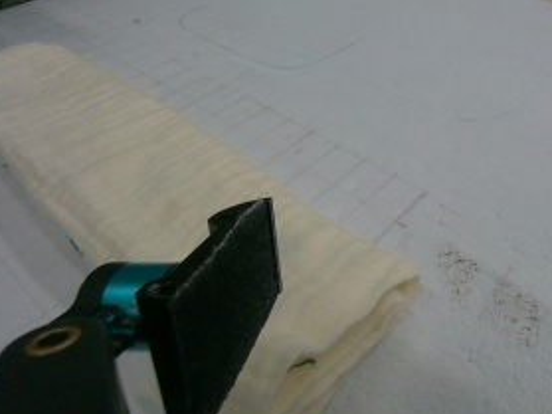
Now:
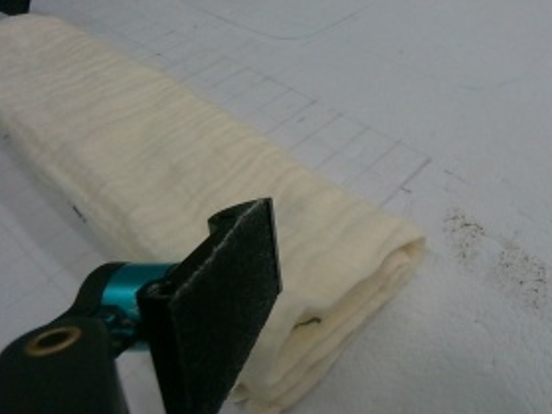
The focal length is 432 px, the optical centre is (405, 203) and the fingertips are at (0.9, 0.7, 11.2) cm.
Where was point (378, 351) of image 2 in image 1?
[372, 391]
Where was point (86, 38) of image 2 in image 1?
[87, 67]
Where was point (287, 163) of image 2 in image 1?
[284, 199]
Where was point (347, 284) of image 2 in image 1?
[341, 325]
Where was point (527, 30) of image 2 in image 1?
[521, 62]
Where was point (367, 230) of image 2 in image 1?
[361, 270]
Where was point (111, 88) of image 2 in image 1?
[112, 119]
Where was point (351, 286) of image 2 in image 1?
[345, 328]
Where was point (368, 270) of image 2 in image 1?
[363, 311]
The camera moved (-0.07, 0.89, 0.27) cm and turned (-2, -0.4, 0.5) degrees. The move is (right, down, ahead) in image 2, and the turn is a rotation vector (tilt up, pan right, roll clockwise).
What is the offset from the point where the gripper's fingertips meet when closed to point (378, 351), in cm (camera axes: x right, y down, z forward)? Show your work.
Match in image 1: (372, 391)
Lens distortion: small
Corrected for the turn = (372, 391) rotated by (2, 0.4, -0.5) degrees = (377, 374)
Parallax in y = 374 - 351 = 23 px
Pixels from centre = 374 - 203 = 171 px
Depth = (focal length * move down - pixels from centre * move ahead) / parallax = (432 * 0.89 - 171 * 0.27) / 23 = (384.48 - 46.17) / 23 = 338.31 / 23 = 14.7 cm
Right of the camera = (x - centre x) * depth / focal length = (378 - 405) * 14.7 / 432 = -0.9 cm
Down from the camera = (y - centre y) * depth / focal length = (351 - 203) * 14.7 / 432 = 5.0 cm
Offset = (right, down, depth) - fingertips = (-0.9, 5.0, 14.7) - (0.9, 0.7, 11.2) = (-1.8, 4.3, 3.5) cm
Would closing now pinch that exact spot? no
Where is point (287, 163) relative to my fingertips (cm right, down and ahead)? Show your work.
Match in image 1: (284, 199)
Lens distortion: small
Corrected for the turn = (284, 199) rotated by (2, 0.4, -0.5) degrees = (287, 185)
Parallax in y = 185 - 163 = 22 px
Pixels from centre = 185 - 203 = -18 px
Depth = (focal length * move down - pixels from centre * move ahead) / parallax = (432 * 0.89 - (-18) * 0.27) / 22 = (384.48 - (-4.86)) / 22 = 389.34 / 22 = 17.7 cm
Right of the camera = (x - centre x) * depth / focal length = (287 - 405) * 17.7 / 432 = -4.8 cm
Down from the camera = (y - centre y) * depth / focal length = (163 - 203) * 17.7 / 432 = -1.6 cm
Offset = (right, down, depth) - fingertips = (-4.8, -1.6, 17.7) - (0.9, 0.7, 11.2) = (-5.7, -2.3, 6.5) cm
Would closing now pinch that exact spot? no
